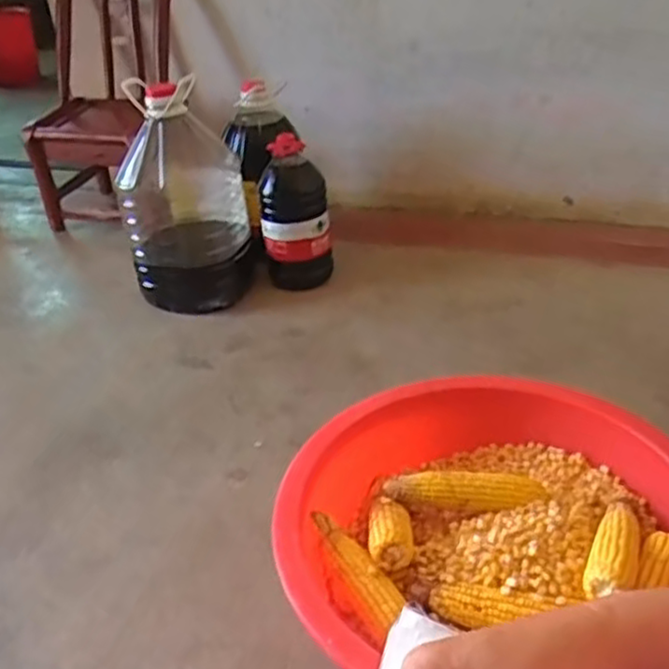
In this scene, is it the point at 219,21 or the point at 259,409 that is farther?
the point at 219,21

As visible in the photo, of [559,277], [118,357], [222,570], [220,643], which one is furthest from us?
[559,277]

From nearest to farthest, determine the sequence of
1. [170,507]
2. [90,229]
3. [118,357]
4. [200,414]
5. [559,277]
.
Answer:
[170,507] → [200,414] → [118,357] → [559,277] → [90,229]

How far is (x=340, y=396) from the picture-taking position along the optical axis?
1.315m

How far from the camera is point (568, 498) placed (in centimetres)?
92.5

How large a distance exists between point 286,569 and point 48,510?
1.585 ft

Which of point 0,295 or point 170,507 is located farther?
point 0,295

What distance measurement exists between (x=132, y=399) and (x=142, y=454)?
0.145 meters

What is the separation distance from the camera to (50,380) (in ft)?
4.471

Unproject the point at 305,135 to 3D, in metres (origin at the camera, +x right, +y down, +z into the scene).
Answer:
(-0.078, -0.528, 1.869)

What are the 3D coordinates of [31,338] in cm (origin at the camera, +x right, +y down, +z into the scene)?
(-64.8, 0.9, 151.0)

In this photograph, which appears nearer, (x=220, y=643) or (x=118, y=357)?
(x=220, y=643)

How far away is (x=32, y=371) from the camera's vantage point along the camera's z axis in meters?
1.386

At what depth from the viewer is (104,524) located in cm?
104.9

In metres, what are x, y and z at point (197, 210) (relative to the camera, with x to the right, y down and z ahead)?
(-0.313, -0.283, 1.614)

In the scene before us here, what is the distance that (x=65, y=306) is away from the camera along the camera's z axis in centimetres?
164.7

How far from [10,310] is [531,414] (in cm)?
125.7

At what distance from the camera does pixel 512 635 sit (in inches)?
11.58

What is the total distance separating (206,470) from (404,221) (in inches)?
35.64

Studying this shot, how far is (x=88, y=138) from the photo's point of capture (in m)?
1.736

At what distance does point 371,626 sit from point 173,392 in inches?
26.51

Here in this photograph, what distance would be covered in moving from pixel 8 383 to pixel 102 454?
0.306 m

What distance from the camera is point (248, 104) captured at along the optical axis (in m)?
1.583
